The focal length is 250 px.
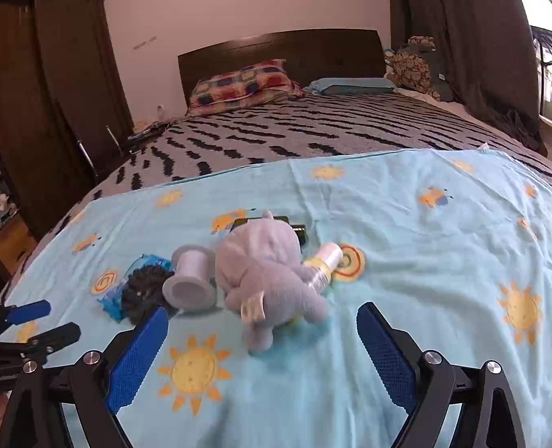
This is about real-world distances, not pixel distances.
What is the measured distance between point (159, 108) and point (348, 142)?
1.69m

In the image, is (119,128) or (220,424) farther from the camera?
(119,128)

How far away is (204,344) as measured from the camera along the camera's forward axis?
18.1 centimetres

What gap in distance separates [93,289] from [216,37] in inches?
72.49

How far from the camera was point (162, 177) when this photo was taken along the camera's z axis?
563 mm

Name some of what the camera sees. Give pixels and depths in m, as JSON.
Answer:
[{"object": "bed", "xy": [342, 132], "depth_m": 0.608}, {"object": "small bottle", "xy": [323, 266], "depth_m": 0.207}]

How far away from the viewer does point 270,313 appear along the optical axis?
0.446 ft

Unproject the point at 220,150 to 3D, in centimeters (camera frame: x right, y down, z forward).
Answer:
(-15.2, -20.7, 66.3)

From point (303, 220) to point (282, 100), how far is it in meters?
1.18

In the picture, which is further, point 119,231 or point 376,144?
point 376,144

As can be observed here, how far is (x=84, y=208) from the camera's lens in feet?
1.64

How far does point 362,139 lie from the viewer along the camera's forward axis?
1.771 feet

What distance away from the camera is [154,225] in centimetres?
36.2

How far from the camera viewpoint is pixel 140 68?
146.8cm

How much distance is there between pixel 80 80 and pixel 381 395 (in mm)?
1983

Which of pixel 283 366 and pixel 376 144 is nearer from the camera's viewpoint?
pixel 283 366

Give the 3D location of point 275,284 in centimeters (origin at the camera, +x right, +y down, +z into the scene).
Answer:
(0.0, 3.7, 14.7)

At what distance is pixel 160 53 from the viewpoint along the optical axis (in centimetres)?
141.7
